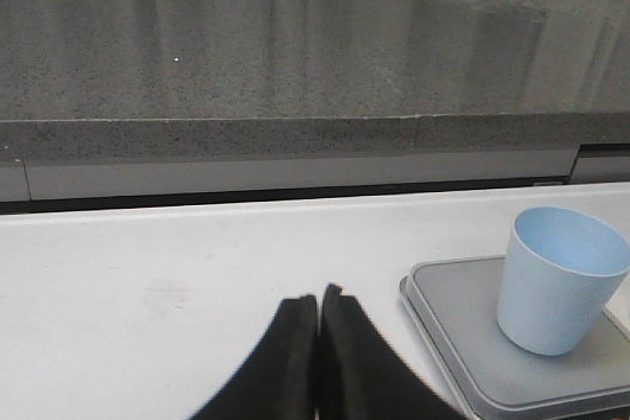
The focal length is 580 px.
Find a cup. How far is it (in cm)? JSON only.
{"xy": [547, 318], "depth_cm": 38.2}
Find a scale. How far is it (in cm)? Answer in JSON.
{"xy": [586, 411], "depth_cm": 38.5}
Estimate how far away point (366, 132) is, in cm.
58.1
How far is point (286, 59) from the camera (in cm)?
69.1
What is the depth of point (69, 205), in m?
0.567
